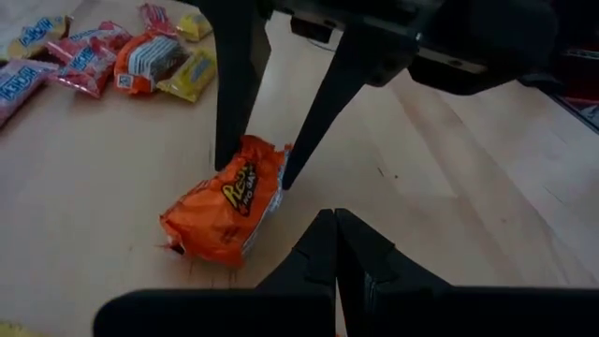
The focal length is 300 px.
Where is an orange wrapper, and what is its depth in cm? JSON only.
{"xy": [211, 221], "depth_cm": 11.1}
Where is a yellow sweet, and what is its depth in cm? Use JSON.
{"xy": [192, 78], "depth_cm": 20.1}
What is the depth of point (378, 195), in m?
0.171
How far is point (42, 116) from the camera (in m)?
0.164
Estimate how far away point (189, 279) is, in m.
0.118
